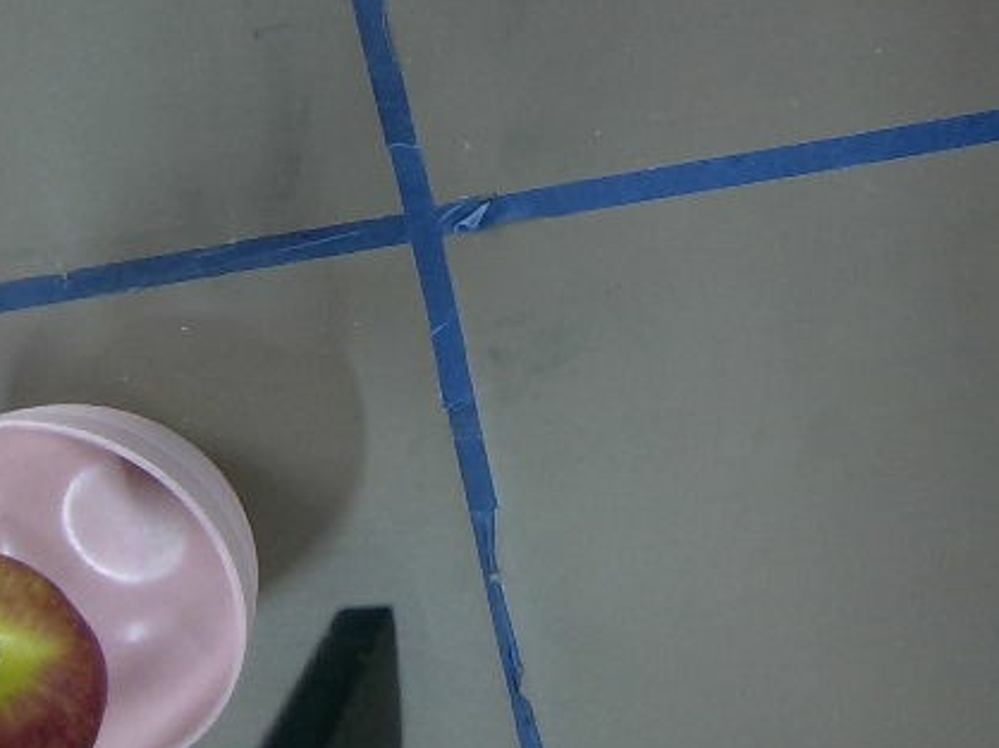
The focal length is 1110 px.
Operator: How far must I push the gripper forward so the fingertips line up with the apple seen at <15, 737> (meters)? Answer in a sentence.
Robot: The forward distance from the fingertips along the approach axis to the apple seen at <15, 737> is 0.112 m.
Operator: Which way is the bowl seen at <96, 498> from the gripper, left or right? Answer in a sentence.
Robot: The side of the gripper that the bowl seen at <96, 498> is on is the left.
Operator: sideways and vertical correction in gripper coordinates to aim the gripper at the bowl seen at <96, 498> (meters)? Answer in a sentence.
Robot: To center the bowl seen at <96, 498> on the tool axis, the gripper moves 0.200 m to the left and 0.056 m down.
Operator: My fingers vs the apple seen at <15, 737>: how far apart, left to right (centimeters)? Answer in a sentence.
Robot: The lateral shift required before the jaws line up with the apple seen at <15, 737> is 17.4 cm to the left.
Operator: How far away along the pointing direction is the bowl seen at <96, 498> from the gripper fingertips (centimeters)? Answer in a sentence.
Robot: Moving straight along its axis, the tool tip reaches the level of the bowl seen at <96, 498> after 20.9 cm.
